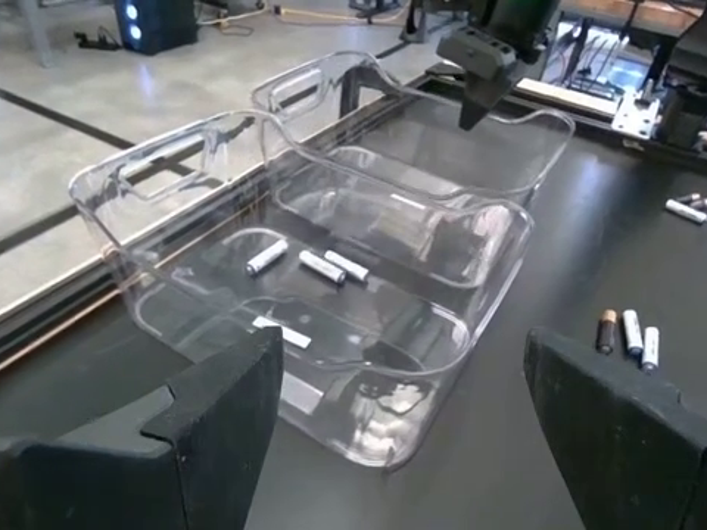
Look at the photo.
distance camera to the spot at column 690, row 251 - 18.6 inches
distance the spot at column 690, row 251 to the spot at column 594, row 268 - 4.9 inches
d(the spot at column 12, row 426, the spot at column 2, row 196) - 79.5 inches
deeper of the spot at column 12, row 426 and the spot at column 2, row 196 - the spot at column 2, row 196
